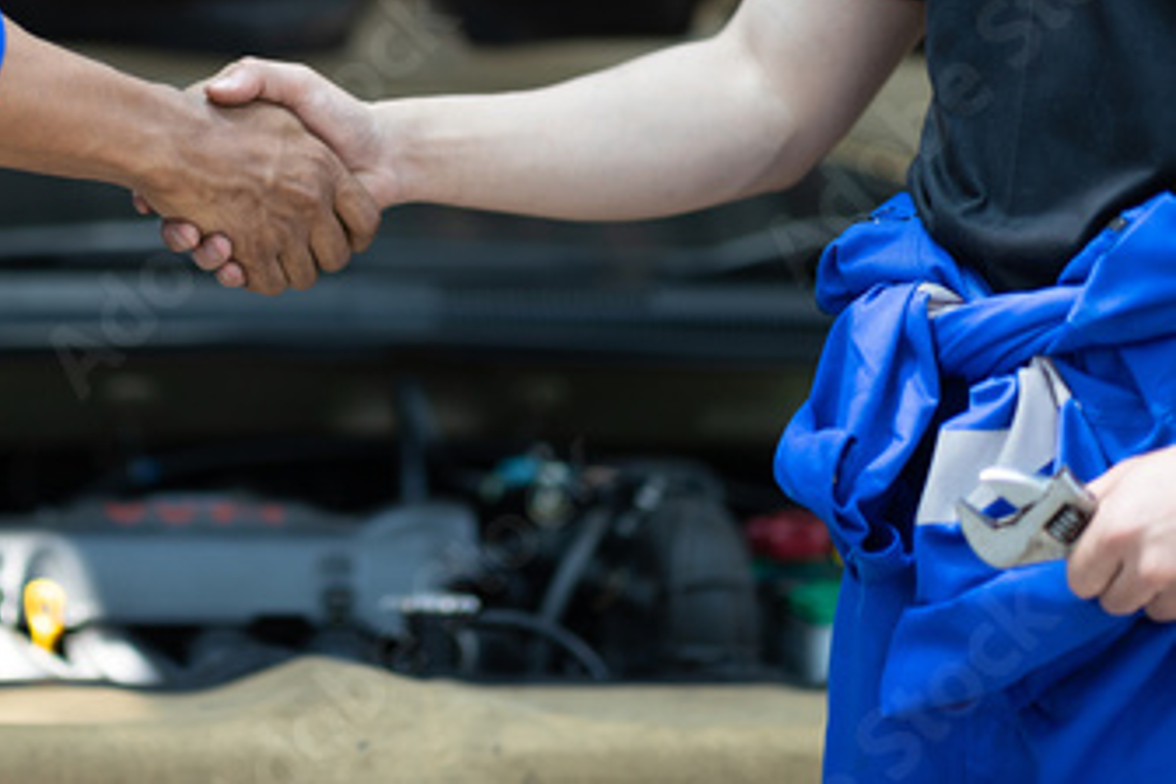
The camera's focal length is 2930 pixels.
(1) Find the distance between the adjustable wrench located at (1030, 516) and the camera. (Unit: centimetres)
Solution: I'd say 170.0 cm.
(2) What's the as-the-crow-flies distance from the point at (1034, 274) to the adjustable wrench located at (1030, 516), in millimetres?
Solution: It's about 208 mm.
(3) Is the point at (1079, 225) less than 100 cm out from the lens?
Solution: nope
